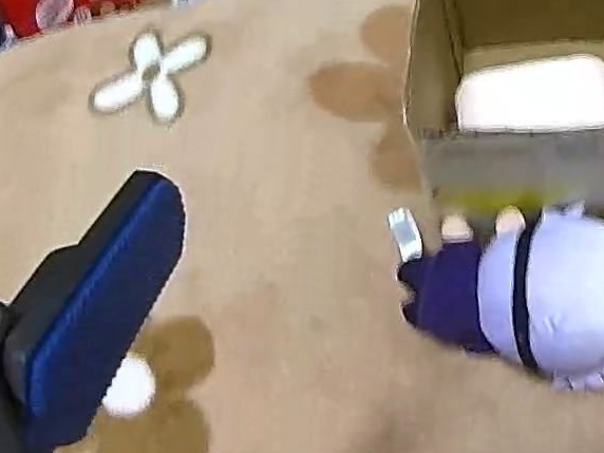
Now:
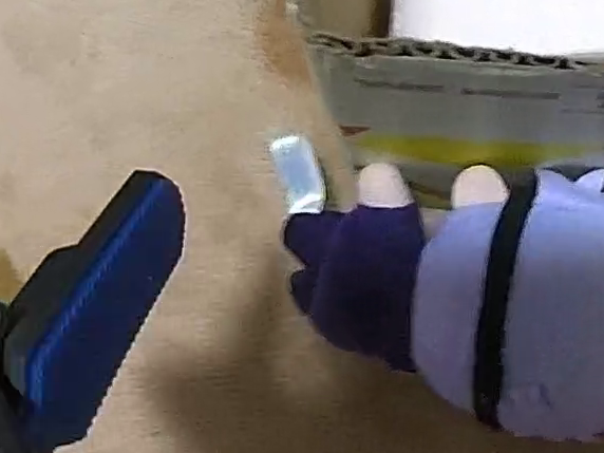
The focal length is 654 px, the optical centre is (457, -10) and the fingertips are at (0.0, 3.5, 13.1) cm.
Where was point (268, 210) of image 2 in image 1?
[387, 269]
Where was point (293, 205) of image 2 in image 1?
[403, 255]
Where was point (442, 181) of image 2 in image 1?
[490, 221]
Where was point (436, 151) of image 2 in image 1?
[487, 198]
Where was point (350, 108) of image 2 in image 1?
[437, 173]
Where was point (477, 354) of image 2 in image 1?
[515, 327]
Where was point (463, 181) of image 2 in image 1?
[501, 218]
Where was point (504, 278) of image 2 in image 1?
[525, 266]
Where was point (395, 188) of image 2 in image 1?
[463, 230]
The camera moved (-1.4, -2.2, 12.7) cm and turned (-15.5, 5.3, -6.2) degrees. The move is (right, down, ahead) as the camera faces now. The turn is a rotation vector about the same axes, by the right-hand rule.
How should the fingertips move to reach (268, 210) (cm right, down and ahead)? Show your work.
In image 1: (387, 269)
Lens distortion: too large to triangulate
Estimated depth ≈ 19.2 cm
Right of the camera ≈ -6.0 cm
Down from the camera ≈ 6.9 cm
From the fingertips = (right, down, depth) - fingertips = (-6.0, 6.9, 19.2) - (0.0, 3.5, 13.1) = (-6.0, 3.4, 6.1) cm
Would the fingertips close on that exact spot? no
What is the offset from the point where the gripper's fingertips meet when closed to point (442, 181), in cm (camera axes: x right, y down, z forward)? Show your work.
In image 1: (490, 221)
Lens distortion: too large to triangulate
Estimated depth ≈ 16.1 cm
Right of the camera = (x - centre x) * depth / focal length = (442 - 457) * 16.1 / 654 = -0.4 cm
Down from the camera = (y - centre y) * depth / focal length = (181 - (-10)) * 16.1 / 654 = 4.7 cm
From the fingertips = (right, down, depth) - fingertips = (-0.4, 4.7, 16.1) - (0.0, 3.5, 13.1) = (-0.4, 1.2, 3.0) cm
Would the fingertips close on that exact spot? no
